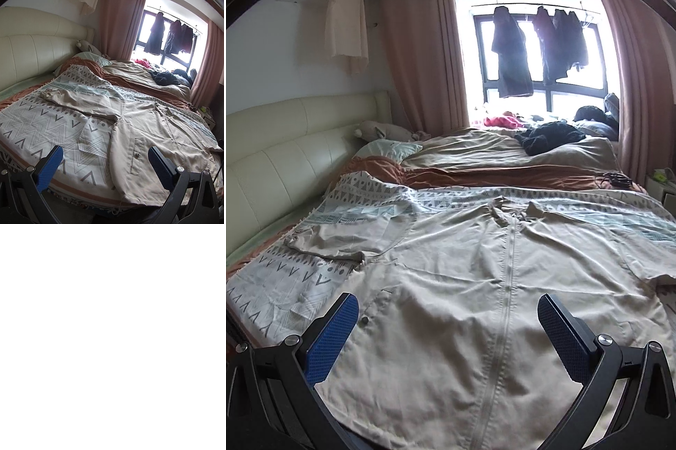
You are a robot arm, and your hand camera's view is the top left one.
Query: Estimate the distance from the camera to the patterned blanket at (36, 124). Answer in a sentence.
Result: The range from the camera to the patterned blanket at (36, 124) is 328 millimeters.
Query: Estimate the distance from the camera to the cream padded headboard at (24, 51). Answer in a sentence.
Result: The range from the camera to the cream padded headboard at (24, 51) is 445 millimeters.
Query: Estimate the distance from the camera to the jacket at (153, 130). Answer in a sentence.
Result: The range from the camera to the jacket at (153, 130) is 513 millimeters.
